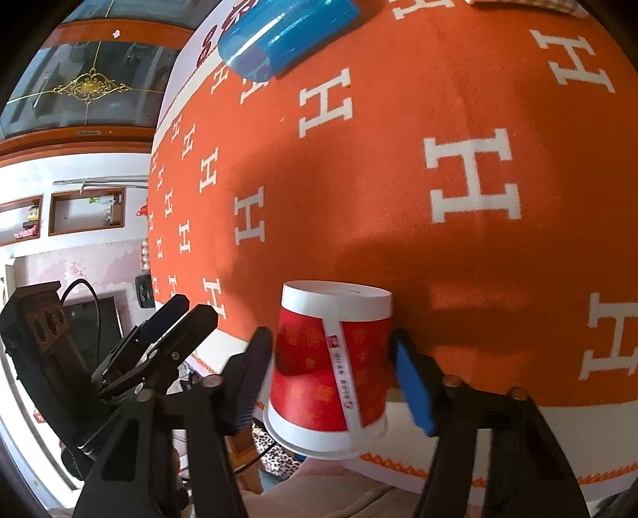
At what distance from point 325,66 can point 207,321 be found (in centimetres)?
20.1

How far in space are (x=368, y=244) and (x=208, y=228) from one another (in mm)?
206

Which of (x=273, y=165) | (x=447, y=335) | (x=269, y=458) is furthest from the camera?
(x=269, y=458)

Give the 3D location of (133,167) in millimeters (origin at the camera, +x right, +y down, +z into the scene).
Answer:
(-1269, -684, 1117)

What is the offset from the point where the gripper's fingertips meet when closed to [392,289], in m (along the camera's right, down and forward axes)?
(0.034, -0.027, 0.003)

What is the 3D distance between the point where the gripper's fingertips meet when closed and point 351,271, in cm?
4.4

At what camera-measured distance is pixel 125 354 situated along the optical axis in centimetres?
14.7

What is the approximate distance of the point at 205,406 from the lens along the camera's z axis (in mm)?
63

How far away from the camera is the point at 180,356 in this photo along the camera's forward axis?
121mm

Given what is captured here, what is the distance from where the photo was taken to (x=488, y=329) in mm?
101

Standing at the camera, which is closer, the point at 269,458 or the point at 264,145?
the point at 264,145

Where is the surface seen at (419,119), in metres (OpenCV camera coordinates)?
(0.050, -0.083, 0.108)

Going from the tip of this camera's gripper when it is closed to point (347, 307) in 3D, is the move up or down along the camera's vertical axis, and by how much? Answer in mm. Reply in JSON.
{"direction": "up", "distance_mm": 23}

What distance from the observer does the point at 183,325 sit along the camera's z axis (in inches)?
5.13

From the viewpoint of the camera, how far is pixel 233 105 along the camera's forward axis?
0.214 meters

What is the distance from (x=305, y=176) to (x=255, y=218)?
6.4 cm

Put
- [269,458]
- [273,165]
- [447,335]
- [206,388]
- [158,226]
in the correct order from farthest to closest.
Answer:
[269,458], [158,226], [273,165], [447,335], [206,388]

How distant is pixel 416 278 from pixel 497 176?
0.068 meters

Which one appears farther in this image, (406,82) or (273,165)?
(273,165)

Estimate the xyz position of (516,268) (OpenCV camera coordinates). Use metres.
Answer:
(0.088, -0.002, 0.090)

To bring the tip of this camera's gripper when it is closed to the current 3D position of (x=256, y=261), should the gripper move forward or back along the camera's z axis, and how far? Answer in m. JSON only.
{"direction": "forward", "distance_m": 0.076}

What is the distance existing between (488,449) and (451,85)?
214 millimetres

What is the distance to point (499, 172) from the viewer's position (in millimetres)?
89

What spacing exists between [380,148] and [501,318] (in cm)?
11.1

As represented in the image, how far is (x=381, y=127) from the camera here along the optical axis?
0.122 m

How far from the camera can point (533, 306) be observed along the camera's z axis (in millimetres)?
85

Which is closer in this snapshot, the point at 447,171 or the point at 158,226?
the point at 447,171
